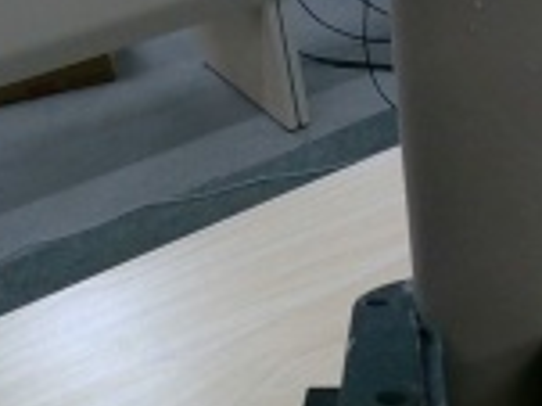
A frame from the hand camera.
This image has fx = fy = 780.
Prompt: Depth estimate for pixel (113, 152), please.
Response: 224.0 cm.

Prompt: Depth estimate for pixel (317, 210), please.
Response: 58.6 cm.

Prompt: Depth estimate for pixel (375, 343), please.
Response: 9.0 cm.

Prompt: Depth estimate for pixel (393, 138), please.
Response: 206.5 cm.

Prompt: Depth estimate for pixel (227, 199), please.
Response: 194.9 cm.

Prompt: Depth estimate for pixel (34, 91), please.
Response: 259.9 cm.

